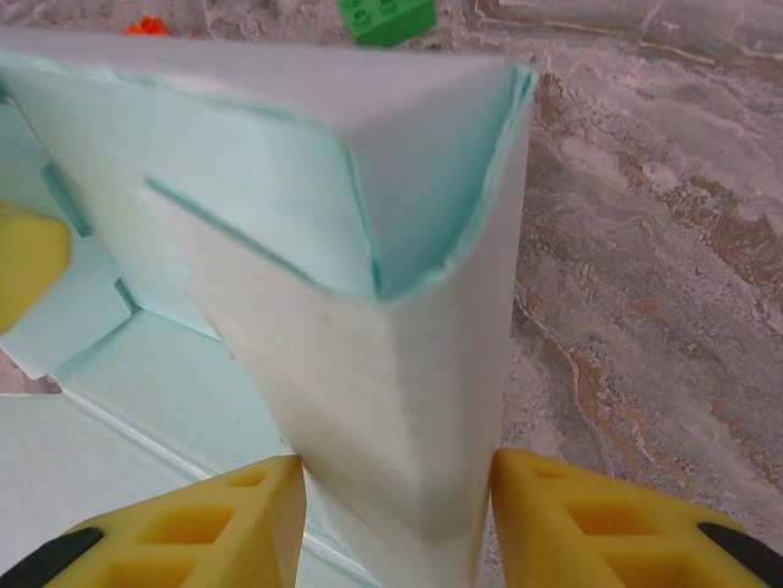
Centering the claw on the green block means moving it 0.007 m left and 0.095 m up.
In the gripper's forward direction, the gap from the tips to the green block measures 0.229 m.
